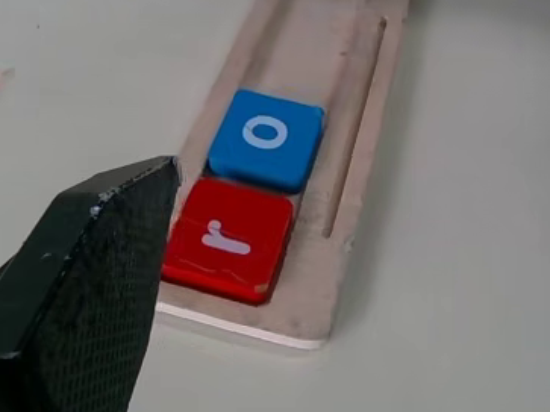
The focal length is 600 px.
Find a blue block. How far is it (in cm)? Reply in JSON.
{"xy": [267, 138], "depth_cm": 18.9}
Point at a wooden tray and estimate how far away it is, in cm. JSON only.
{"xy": [318, 40], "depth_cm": 23.1}
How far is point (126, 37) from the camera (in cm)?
22.2
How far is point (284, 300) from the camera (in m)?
0.162
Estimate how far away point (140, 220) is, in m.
0.083
